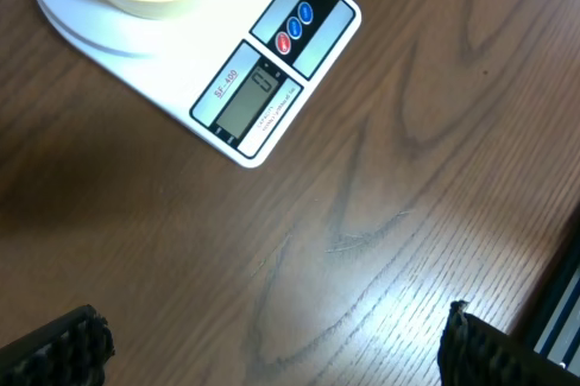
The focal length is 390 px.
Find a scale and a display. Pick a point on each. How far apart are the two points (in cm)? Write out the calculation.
Scale: at (229, 62), depth ≈ 27.1 cm
Display: at (258, 88), depth ≈ 27.7 cm
Difference in the image plane ≈ 2.6 cm
Depth difference = 27.7 - 27.1 = 0.6 cm
Total distance = √(difference in the image plane² + depth difference²) = √(2.6² + 0.6²) = 2.7 cm
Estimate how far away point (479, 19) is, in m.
0.323
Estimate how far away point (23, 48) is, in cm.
27.4
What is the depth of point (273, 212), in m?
0.292
